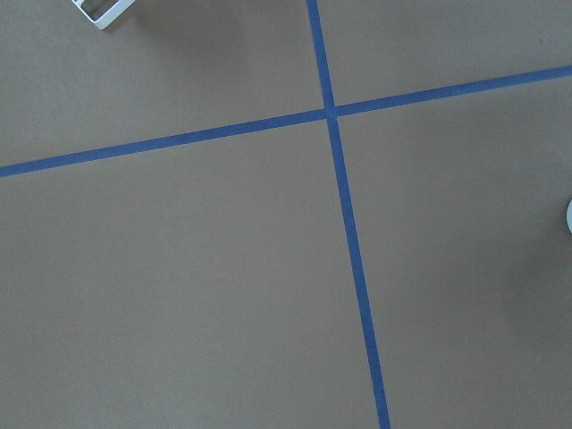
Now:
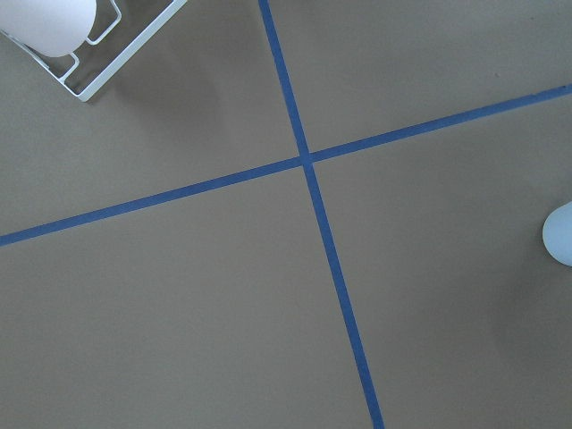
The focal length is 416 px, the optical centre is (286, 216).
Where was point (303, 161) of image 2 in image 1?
[327, 114]
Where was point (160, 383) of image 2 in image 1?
[164, 327]
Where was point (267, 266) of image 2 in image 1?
[281, 220]
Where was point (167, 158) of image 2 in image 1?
[185, 98]
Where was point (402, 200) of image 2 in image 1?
[427, 164]
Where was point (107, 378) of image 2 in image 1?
[111, 317]
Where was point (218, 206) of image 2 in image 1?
[235, 153]
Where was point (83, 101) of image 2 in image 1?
[100, 29]
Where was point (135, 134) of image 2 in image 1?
[153, 69]
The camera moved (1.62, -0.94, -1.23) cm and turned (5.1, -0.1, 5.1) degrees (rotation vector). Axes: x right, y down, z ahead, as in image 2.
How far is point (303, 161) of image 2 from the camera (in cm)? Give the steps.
Match in image 1: (327, 114)
Lens distortion: small
Corrected for the turn = (327, 114) rotated by (-5.1, 0.1, -5.1) degrees = (320, 149)
Disparity in x = 320 − 303 = 17 px
Pixels from centre = 320 − 286 = 34 px
Depth = (focal length × move right − pixels from centre × move ahead) ÷ disparity = (416 × 1.62 − 34 × (-1.23)) ÷ 17 = (673.92 − (-41.82)) ÷ 17 = 715.74 ÷ 17 = 42.1 cm
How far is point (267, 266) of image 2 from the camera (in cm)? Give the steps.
Match in image 1: (281, 220)
Lens distortion: small
Corrected for the turn = (281, 220) rotated by (-5.1, 0.1, -5.1) degrees = (284, 258)
Disparity in x = 284 − 267 = 17 px
Pixels from centre = 284 − 286 = -2 px
Depth = (focal length × move right − pixels from centre × move ahead) ÷ disparity = (416 × 1.62 − (-2) × (-1.23)) ÷ 17 = (673.92 − 2.46) ÷ 17 = 671.46 ÷ 17 = 39.5 cm
